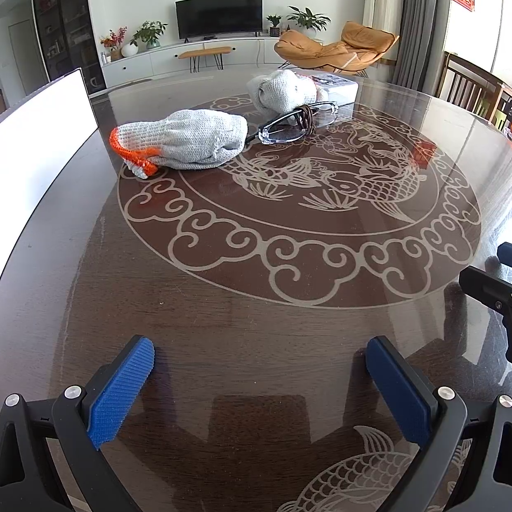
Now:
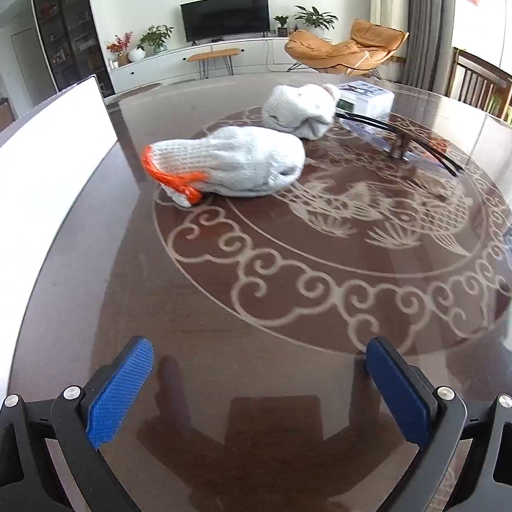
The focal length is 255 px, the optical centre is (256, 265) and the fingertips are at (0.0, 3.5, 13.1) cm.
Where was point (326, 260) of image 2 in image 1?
[257, 219]
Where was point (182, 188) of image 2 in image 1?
[139, 161]
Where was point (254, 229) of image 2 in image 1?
[197, 194]
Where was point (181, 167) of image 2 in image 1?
[140, 144]
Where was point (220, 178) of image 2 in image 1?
[171, 152]
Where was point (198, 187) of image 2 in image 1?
[154, 161]
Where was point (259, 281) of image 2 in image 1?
[193, 235]
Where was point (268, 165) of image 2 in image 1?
[213, 140]
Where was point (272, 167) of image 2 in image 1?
[216, 142]
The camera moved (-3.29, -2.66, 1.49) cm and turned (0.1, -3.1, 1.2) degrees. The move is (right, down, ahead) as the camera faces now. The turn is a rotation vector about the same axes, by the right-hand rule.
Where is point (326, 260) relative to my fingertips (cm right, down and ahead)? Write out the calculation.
Same point in image 1: (257, 219)
Lens distortion: small
Without the rotation = (257, 219) rotated by (-0.1, 3.1, -1.2) degrees = (270, 219)
Parallax in x = 270 − 326 = -56 px
Pixels from centre = 270 − 256 = 14 px
Depth = (focal length × move right − pixels from centre × move ahead) ÷ parallax = (255 × (-3.29) − 14 × 1.49) ÷ (-56) = (-838.95 − 20.86) ÷ (-56) = -859.81 ÷ (-56) = 15.4 cm
Right of the camera ≈ 4.4 cm
Down from the camera ≈ -0.3 cm
From the fingertips = (right, down, depth) − fingertips = (4.4, -0.3, 15.4) − (0.0, 3.5, 13.1) = (4.4, -3.8, 2.3) cm
Would closing now pinch that exact spot? no
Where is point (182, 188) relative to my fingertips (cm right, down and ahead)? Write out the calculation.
Same point in image 1: (139, 161)
Lens distortion: too large to triangulate
Depth ≈ 16.0 cm
Right of the camera ≈ -5.0 cm
Down from the camera ≈ -5.2 cm
From the fingertips = (right, down, depth) − fingertips = (-5.0, -5.2, 16.0) − (0.0, 3.5, 13.1) = (-5.0, -8.7, 2.9) cm
Would closing now pinch that exact spot? no
